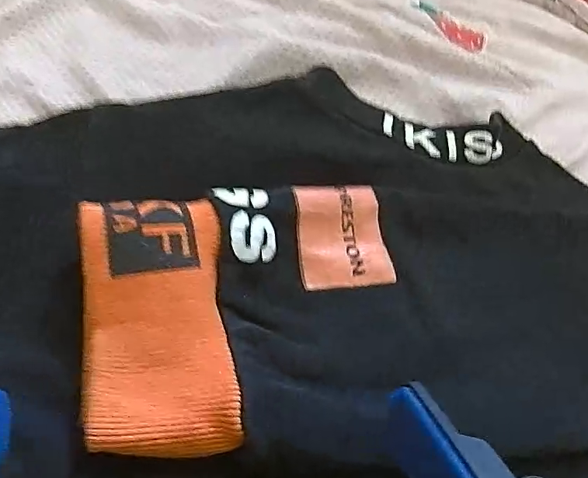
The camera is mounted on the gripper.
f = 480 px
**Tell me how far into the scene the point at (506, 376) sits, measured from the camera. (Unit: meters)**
0.192

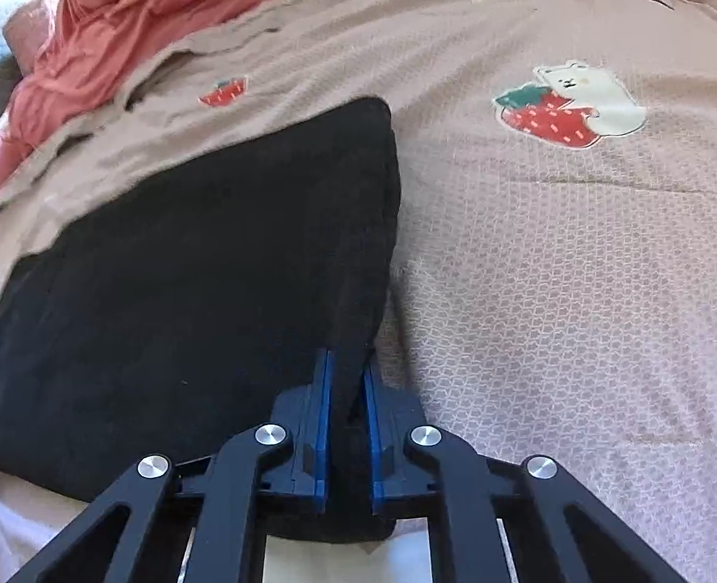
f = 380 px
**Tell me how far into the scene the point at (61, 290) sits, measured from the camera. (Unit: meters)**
0.231

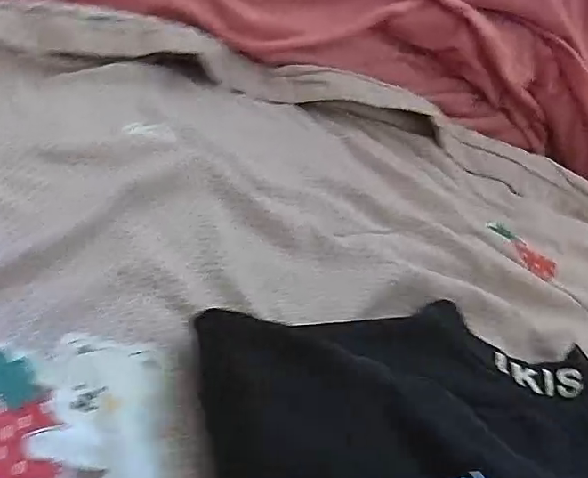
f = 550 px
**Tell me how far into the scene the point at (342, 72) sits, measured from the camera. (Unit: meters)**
0.481

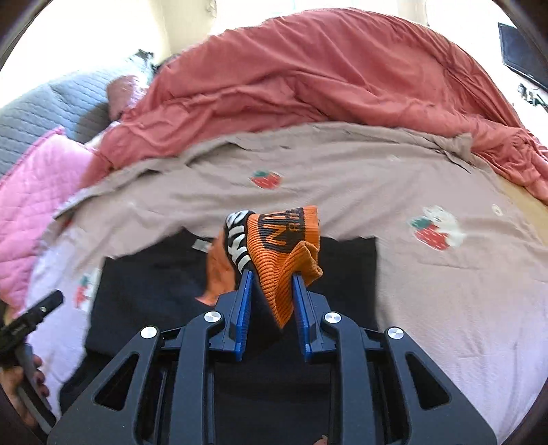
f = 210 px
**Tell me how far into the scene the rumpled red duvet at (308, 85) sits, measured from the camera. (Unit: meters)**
0.438

